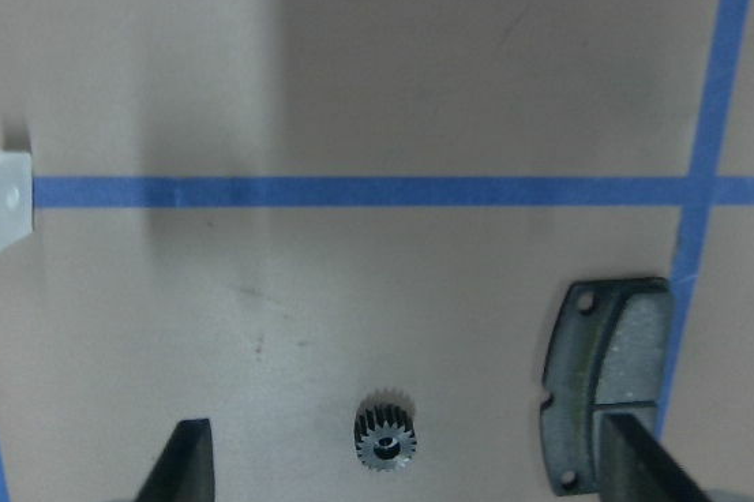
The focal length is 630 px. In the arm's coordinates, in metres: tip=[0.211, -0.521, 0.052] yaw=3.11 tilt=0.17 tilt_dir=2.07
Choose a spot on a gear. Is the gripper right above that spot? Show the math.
Gear: at (386, 433)
Spot straight below the gripper: (374, 325)
Offset right in the picture: about 0.003 m
Offset up in the picture: about -0.036 m
Picture right, in the arm's axes = (cos(yaw), sin(yaw)) = (cos(3.11), sin(3.11)) = (-1.000, 0.032)
Picture up, in the arm's axes = (-sin(yaw), cos(yaw)) = (-0.032, -1.000)
Move = offset right * picture right + offset up * picture up = 0.003 * (-1.000, 0.032) + (-0.036) * (-0.032, -1.000) = (-0.002, 0.036) m
New position = tip + move = (0.211, -0.521) + (-0.002, 0.036) = (0.209, -0.485) m
Distance to move = sqrt((-0.002)^2 + 0.036^2) = 0.036 m
Lined up (within 0.02 m)? 0.036 >= 0.02, so no
